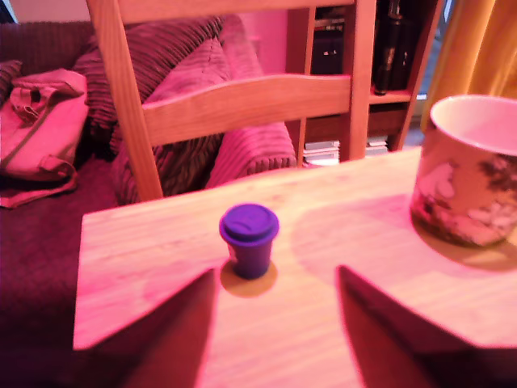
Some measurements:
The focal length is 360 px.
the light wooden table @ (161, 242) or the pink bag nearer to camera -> The light wooden table
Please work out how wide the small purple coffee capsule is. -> About 31 mm
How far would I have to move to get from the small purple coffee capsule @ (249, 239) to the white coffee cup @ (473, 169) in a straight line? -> About 140 mm
